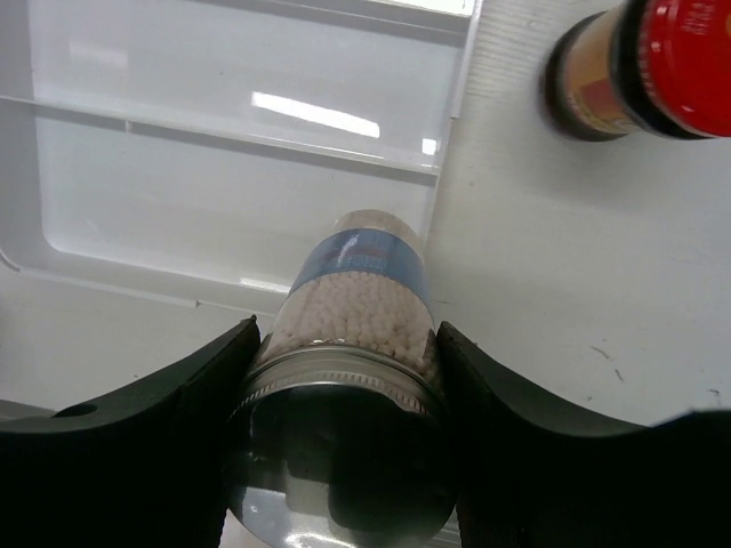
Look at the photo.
Query: Estimate the real-world distance between the dark jar at (640, 57) and the spot at (356, 285). In cm, please. Round it. Write numbers in words.
Result: twelve centimetres
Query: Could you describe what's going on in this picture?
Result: A black gripper holds a clear container with a shiny lid, a blue label and small white pellets inside. Behind it is a white tray with compartments on a pale, scuffed surface. A jar with a red lid stands in the upper right.
Query: How far does the white ridged tray at (455, 114) sit from the surface at (331, 408)? In cm, please. Round it. Write numbers in words.
Result: nineteen centimetres
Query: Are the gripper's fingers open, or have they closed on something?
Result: The gripper is closed around a container with a shiny metallic lid.
Query: camera distance: the white ridged tray at (455, 114) less than the spot at (356, 285)? Write 1 for yes and 0 for no.
Result: 0
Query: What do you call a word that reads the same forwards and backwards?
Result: A palindrome
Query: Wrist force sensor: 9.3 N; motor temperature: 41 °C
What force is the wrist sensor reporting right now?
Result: The wrist force sensor is reading 9.3 N.
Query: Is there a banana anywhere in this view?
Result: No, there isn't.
